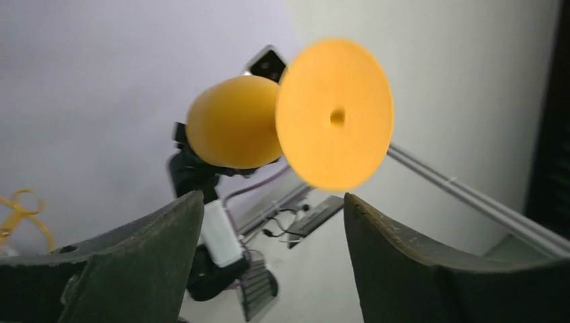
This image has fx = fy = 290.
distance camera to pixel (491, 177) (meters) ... 1.7
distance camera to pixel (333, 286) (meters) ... 1.5
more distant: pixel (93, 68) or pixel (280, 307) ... pixel (280, 307)
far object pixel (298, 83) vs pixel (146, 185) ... pixel (146, 185)
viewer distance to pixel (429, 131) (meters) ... 1.3
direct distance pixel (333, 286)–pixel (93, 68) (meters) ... 1.4
